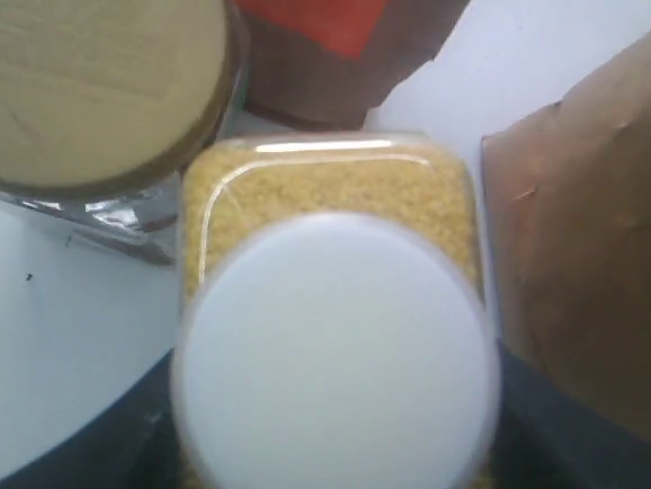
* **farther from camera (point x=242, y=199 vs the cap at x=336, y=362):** point x=242, y=199
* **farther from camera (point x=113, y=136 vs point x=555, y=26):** point x=555, y=26
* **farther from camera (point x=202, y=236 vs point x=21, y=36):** point x=21, y=36
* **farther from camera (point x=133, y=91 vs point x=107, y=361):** point x=107, y=361
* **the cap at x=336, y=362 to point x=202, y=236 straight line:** 3.2 centimeters
